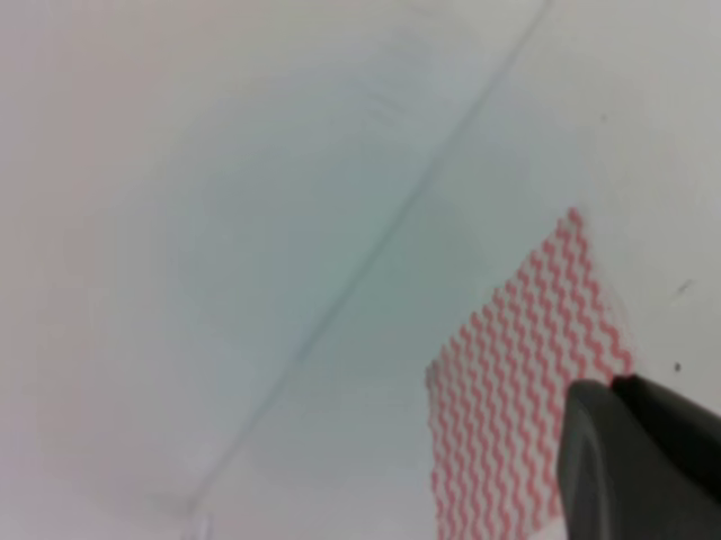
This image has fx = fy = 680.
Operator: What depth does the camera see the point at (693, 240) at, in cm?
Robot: The point at (693, 240) sits about 36.9 centimetres away.
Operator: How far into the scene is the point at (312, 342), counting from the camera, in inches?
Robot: I'd estimate 37.3 inches.
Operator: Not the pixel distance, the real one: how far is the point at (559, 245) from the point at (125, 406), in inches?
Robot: Best guess: 29.6 inches.
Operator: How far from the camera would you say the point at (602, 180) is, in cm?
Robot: The depth is 47.5 centimetres.
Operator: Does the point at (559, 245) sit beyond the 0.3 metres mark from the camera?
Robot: yes
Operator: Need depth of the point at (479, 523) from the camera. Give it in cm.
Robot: 44.0 centimetres, roughly.
